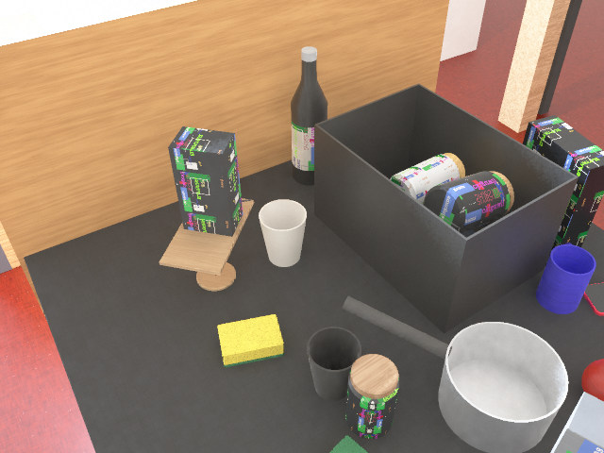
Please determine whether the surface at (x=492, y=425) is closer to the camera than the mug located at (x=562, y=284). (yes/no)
yes
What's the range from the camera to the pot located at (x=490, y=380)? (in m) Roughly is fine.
0.95 meters
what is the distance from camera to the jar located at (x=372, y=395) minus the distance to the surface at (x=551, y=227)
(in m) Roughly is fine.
-0.23 meters
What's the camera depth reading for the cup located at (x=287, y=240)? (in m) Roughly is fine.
1.09 meters
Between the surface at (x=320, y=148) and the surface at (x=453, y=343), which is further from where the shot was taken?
the surface at (x=320, y=148)
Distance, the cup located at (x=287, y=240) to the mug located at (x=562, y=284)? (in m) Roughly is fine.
0.48 meters
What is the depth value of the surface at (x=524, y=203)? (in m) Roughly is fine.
1.11 meters
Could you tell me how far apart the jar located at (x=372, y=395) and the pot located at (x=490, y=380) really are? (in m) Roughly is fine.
0.25 meters
